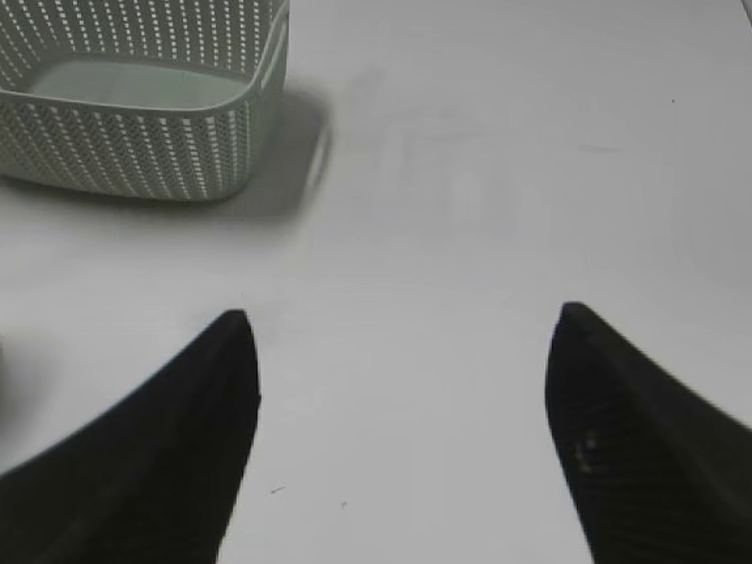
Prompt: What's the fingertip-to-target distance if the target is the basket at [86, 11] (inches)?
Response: 17.2

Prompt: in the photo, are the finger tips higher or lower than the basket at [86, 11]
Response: lower

